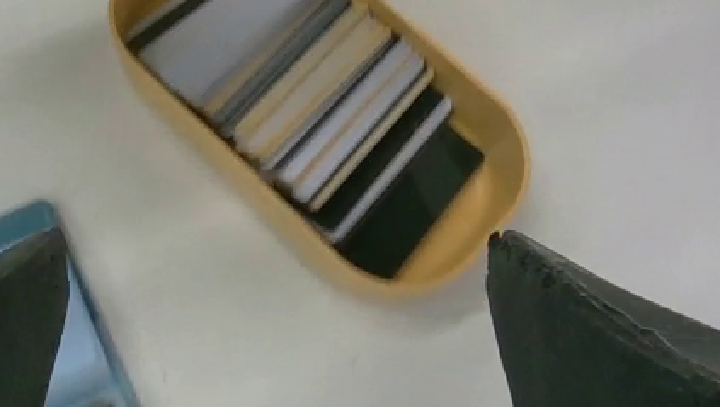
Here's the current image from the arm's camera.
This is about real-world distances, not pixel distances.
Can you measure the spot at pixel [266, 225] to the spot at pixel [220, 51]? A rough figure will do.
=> ~78 millimeters.
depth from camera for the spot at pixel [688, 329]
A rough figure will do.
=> ~99 millimeters.
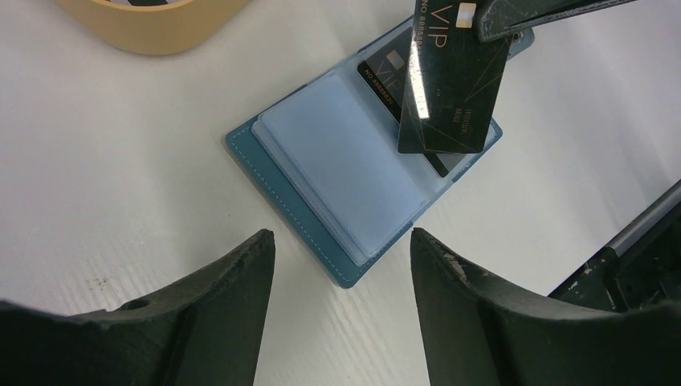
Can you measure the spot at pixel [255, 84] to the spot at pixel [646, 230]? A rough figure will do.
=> ~328 millimeters.
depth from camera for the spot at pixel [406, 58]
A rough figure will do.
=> ~217 millimeters.
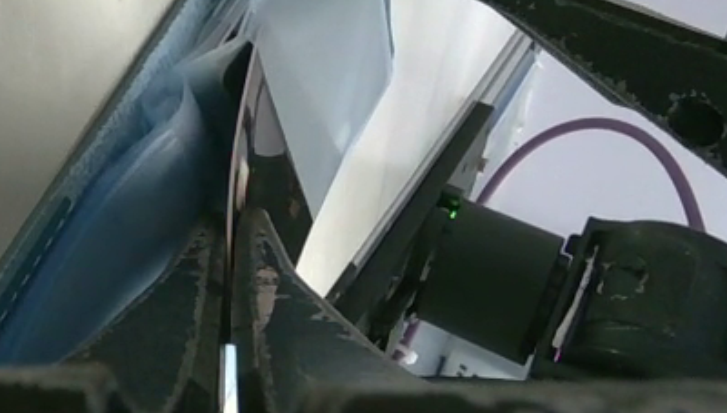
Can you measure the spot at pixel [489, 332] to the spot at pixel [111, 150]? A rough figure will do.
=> ~276 millimeters.
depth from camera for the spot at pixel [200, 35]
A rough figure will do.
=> ~124 millimeters.
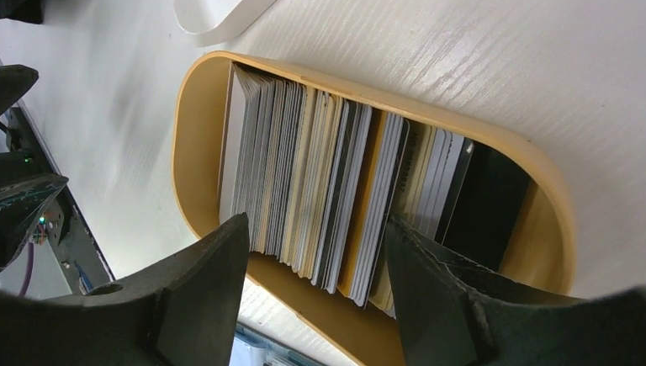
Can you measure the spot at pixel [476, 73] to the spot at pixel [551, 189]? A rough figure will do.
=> ~66 millimeters.
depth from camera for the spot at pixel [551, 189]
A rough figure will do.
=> ~96 millimeters.
